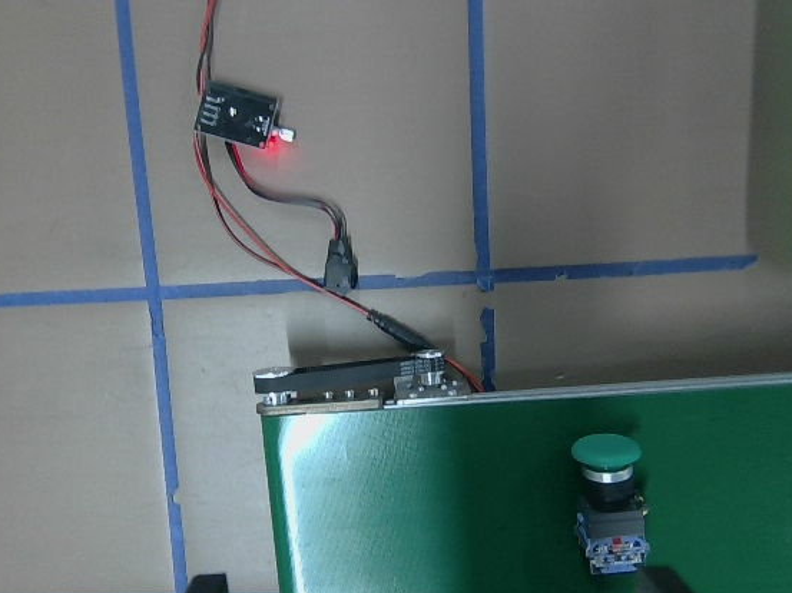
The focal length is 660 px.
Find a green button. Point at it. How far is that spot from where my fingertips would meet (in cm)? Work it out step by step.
Where the fingertips would meet: pixel (426, 584), depth ≈ 16.0 cm
Green button: pixel (602, 451), depth ≈ 39.6 cm
Forward = object depth - fingertip depth = 39.6 - 16.0 = 23.6 cm
Right of the fingertips ≈ 12.3 cm
Down from the fingertips ≈ 0.5 cm
Distance = √(forward² + right² + down²) = √(23.6² + 12.3² + 0.5²) = 26.6 cm
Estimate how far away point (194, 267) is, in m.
0.482
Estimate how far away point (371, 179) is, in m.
0.466
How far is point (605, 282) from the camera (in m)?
0.466
